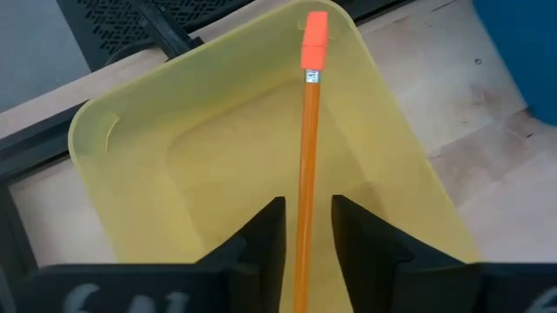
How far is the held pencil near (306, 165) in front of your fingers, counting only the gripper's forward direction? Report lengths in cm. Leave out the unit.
1.7
